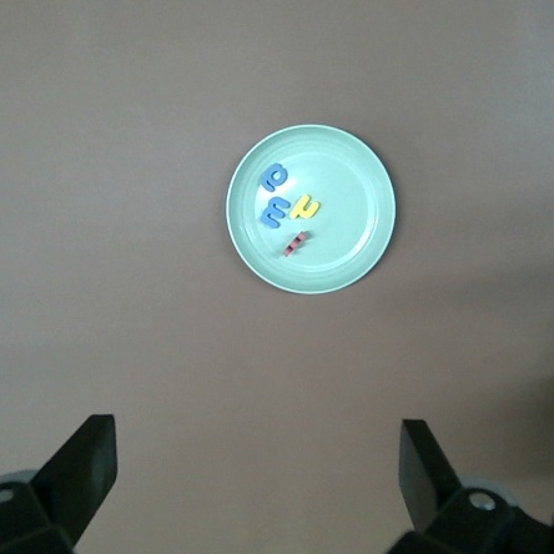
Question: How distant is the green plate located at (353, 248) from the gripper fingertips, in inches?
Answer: Looks like 17 in.

